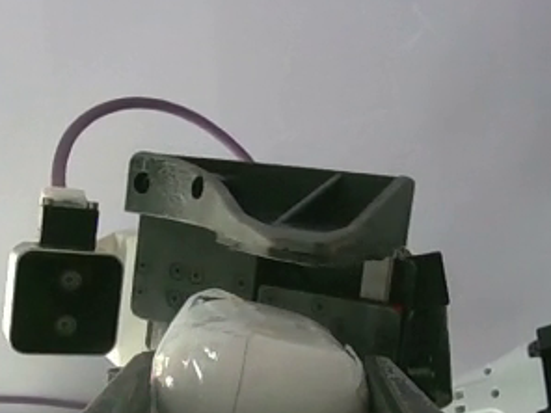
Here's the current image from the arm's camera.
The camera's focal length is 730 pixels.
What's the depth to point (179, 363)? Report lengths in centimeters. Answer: approx. 12.7 cm
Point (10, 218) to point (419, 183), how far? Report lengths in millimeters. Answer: approx. 436 mm
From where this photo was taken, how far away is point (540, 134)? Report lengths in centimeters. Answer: approx. 72.5 cm
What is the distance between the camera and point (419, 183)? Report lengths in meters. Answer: approx. 0.747 m
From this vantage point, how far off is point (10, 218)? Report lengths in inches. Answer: approx. 30.9 in
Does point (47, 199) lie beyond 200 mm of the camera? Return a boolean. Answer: true
